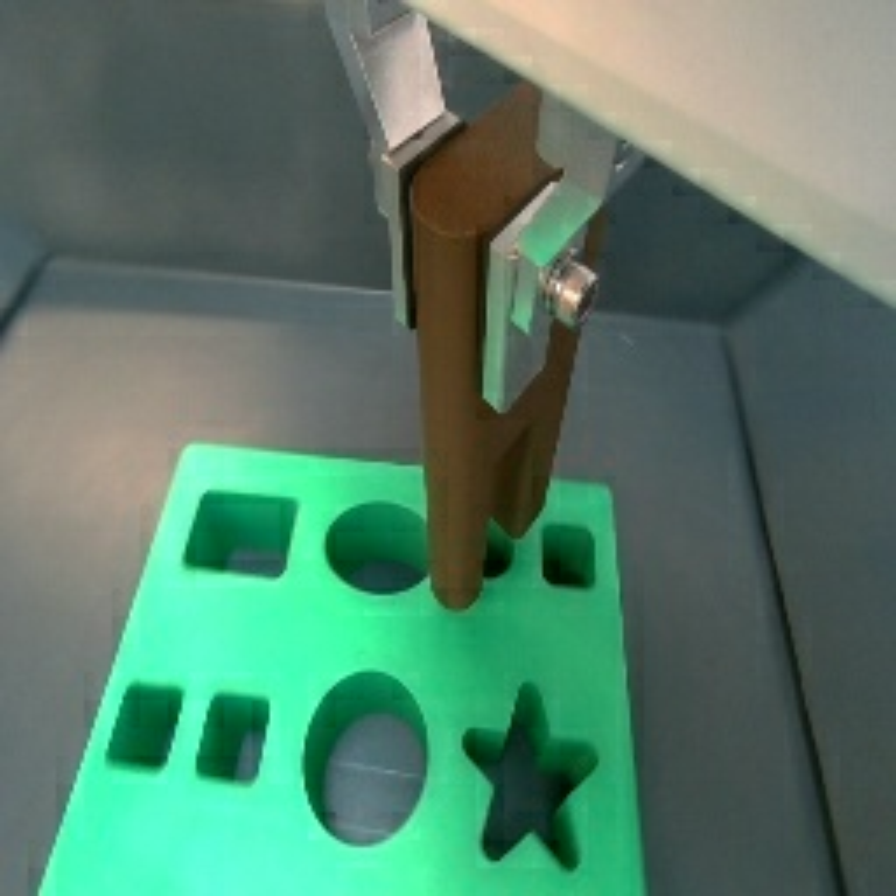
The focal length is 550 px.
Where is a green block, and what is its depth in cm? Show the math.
Position in the image: (260, 631)
Edges: (113, 670), (624, 670)
Size in pixels = 624 - 113 = 511 px
Real size ≈ 23.1 cm
Depth = focal length · real size / size in pixels = 550 · 23.1 / 511 = 24.9 cm
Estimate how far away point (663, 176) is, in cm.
35.8
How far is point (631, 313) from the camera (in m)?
0.41
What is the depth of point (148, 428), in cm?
36.6
